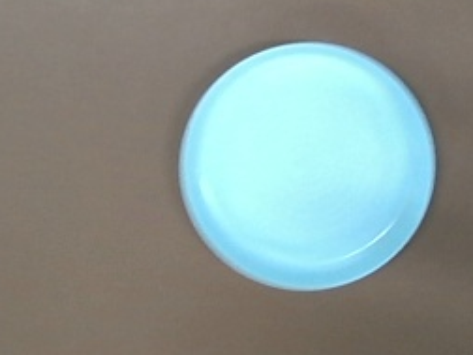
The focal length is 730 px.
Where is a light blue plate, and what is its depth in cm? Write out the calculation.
Pixel: (310, 156)
Edges: (181, 167), (434, 167)
Apparent size = 434 − 181 = 253 px
Actual size ≈ 18.8 cm
Depth = focal length × actual size ÷ apparent size = 730 × 18.8 ÷ 253 = 54.2 cm
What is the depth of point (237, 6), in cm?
54.3
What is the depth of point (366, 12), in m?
0.538
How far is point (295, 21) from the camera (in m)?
0.542
